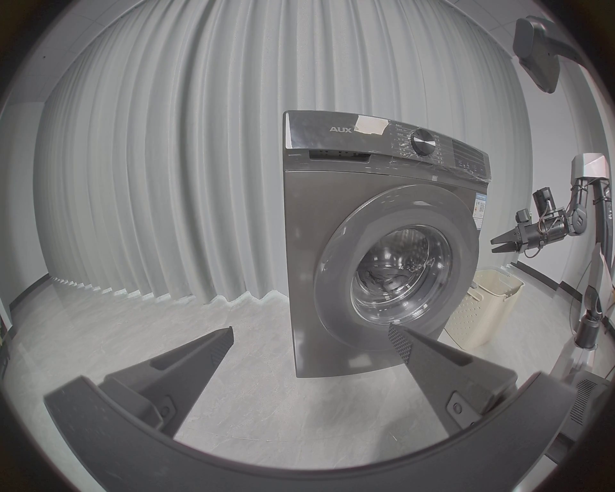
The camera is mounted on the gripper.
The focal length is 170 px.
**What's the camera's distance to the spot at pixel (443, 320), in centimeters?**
47.8

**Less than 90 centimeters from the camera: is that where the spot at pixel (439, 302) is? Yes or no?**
Yes.

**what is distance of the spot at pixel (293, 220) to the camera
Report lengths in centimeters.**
33.5

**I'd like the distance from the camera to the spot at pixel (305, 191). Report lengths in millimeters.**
314

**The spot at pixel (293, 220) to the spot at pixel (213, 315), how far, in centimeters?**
88.6

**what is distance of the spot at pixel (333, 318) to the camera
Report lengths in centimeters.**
39.2

